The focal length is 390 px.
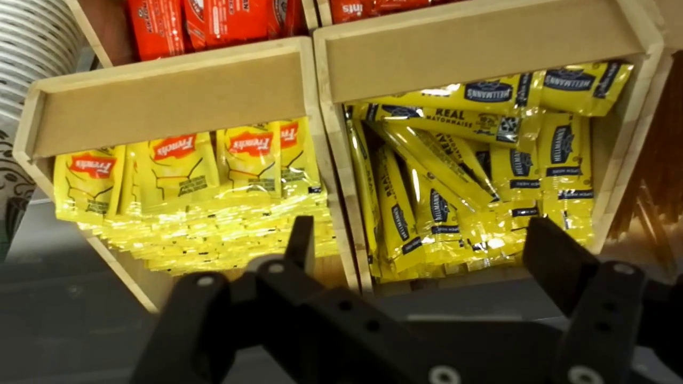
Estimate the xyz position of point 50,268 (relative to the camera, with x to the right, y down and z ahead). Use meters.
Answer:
(-0.342, 0.087, 0.456)

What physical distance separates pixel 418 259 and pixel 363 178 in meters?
0.062

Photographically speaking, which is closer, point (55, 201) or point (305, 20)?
point (55, 201)

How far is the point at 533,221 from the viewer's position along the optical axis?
0.152 meters

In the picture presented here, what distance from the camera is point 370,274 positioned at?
0.284 meters

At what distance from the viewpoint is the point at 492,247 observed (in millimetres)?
289

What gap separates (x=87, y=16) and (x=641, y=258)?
0.438 m

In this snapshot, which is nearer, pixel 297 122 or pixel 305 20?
pixel 297 122

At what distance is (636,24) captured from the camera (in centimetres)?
19.1

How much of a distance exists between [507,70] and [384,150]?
10.3 cm

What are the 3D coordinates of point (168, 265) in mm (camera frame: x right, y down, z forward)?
(-133, 55, 297)

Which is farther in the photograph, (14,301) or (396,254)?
(14,301)

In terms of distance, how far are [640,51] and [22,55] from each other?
0.420 meters

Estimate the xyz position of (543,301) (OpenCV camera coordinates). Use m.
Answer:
(0.166, 0.090, 0.326)

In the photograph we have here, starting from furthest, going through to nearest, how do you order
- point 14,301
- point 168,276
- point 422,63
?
point 14,301
point 168,276
point 422,63

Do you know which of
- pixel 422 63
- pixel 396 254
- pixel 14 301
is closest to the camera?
pixel 422 63

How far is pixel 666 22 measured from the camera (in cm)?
19.1

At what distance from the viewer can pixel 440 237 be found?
0.273 m

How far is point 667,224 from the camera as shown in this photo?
28.2cm

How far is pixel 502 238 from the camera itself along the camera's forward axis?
0.286 meters

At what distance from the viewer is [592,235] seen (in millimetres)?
257

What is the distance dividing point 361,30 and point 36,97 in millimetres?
186

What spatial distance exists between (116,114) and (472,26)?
0.198 meters
